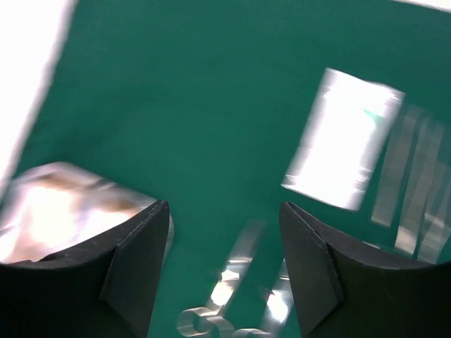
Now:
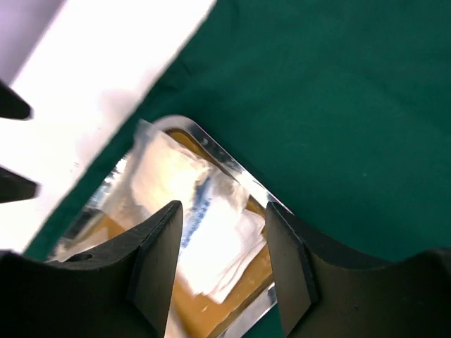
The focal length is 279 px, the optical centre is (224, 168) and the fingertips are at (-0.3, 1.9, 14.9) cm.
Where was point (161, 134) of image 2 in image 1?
[33, 182]
